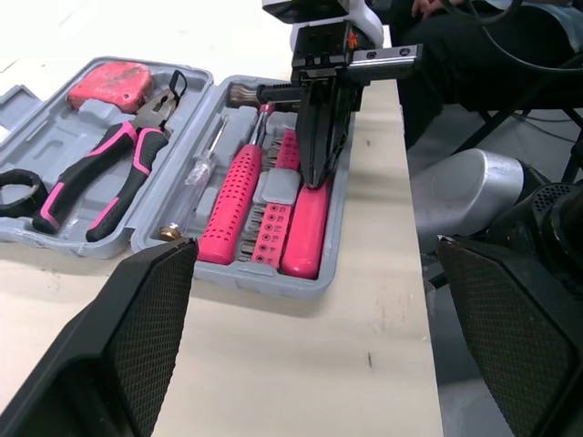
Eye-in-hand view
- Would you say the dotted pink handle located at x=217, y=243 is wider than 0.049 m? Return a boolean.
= False
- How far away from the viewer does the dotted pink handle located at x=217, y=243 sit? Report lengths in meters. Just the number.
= 0.210
